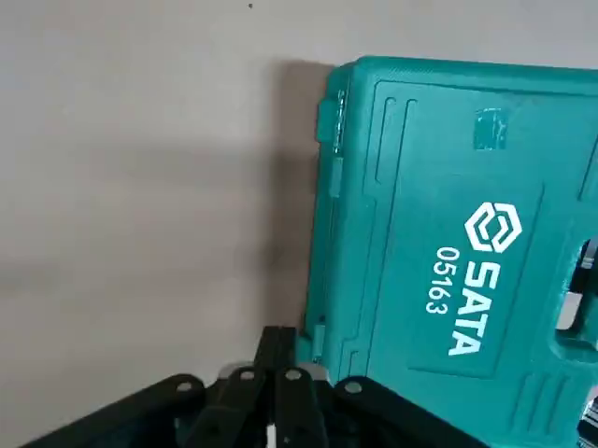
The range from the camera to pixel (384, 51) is 35.6 centimeters.
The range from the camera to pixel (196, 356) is 33.8 centimeters.
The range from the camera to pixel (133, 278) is 28.8 centimeters.
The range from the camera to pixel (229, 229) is 32.1 centimeters.
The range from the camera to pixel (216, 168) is 30.0 centimeters.
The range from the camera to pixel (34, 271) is 25.1 centimeters.
